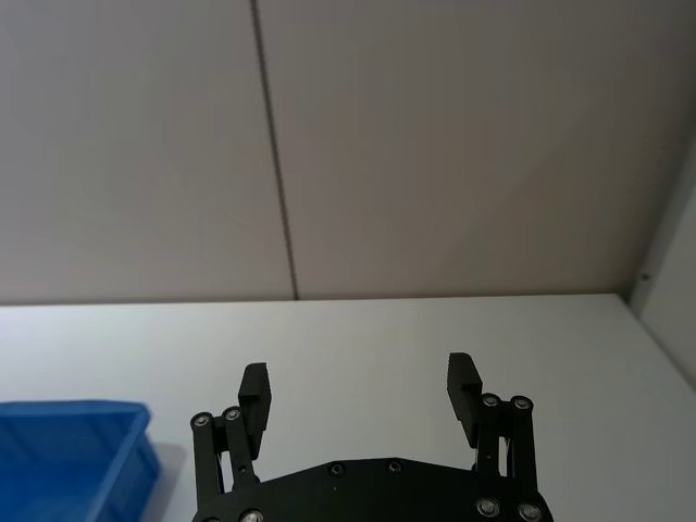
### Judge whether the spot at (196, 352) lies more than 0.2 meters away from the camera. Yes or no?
Yes

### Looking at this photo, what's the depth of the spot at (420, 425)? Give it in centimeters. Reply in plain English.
The spot at (420, 425) is at a depth of 41.2 centimeters.

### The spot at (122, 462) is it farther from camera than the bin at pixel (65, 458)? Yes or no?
No

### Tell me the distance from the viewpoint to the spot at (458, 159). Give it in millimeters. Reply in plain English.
In this image, the depth of the spot at (458, 159) is roughly 462 millimeters.

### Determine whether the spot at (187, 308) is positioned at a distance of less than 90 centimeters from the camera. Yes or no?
Yes

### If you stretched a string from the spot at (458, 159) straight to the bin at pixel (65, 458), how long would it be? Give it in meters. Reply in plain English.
The spot at (458, 159) and the bin at pixel (65, 458) sit about 0.483 meters from each other.

